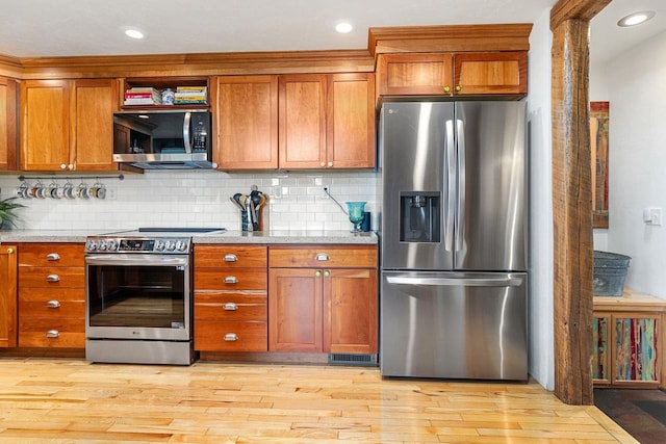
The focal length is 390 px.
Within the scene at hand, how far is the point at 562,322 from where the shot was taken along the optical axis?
228cm

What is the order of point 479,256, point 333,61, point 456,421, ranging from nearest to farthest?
point 456,421, point 479,256, point 333,61

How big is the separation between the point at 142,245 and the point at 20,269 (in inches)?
37.2

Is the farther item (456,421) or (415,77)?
(415,77)

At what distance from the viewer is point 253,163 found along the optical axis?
10.2 ft

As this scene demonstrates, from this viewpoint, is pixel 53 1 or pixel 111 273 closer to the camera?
pixel 53 1

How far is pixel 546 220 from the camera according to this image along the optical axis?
2398 millimetres

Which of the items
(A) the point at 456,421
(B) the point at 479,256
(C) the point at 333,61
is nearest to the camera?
(A) the point at 456,421

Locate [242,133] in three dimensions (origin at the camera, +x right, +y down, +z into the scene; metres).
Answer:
(-0.71, -0.69, 3.09)

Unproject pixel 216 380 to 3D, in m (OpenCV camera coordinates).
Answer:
(-0.76, 1.03, 2.58)

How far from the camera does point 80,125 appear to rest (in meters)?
3.17

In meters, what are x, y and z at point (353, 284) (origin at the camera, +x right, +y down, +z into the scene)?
(0.14, 0.43, 2.74)

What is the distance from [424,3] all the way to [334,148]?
115 cm

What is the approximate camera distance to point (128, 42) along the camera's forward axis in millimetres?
2852

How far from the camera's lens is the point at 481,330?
251 cm

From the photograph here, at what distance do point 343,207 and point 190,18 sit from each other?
5.84ft

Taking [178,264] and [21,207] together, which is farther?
[21,207]

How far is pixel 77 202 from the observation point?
354 cm

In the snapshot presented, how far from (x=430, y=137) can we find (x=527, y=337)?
1.41 metres

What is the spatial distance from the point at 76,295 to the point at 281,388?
5.47ft

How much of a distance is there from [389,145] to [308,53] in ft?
3.53

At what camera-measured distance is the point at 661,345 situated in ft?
8.20

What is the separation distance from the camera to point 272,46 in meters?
2.93
